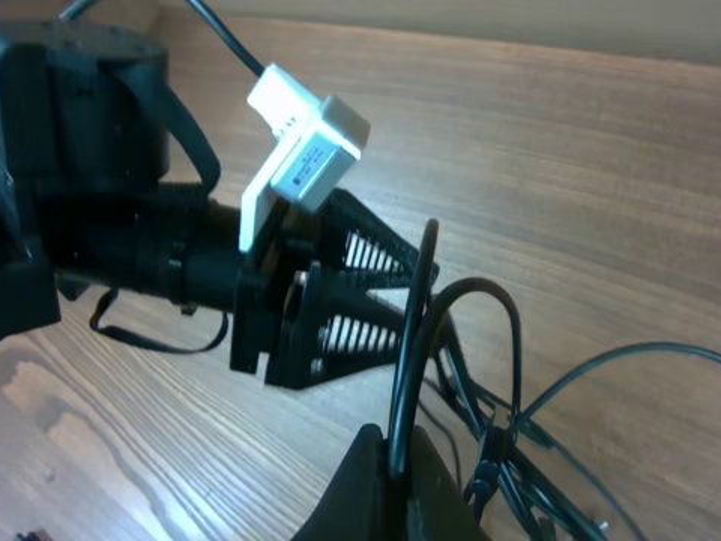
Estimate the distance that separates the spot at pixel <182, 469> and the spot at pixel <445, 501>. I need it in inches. 20.8in
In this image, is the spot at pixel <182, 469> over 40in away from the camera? no
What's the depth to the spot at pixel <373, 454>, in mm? 78mm
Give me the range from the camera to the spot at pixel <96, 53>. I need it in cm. 19.6cm
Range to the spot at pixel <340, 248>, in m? 0.271m
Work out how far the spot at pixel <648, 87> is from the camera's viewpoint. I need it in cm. 46.4cm
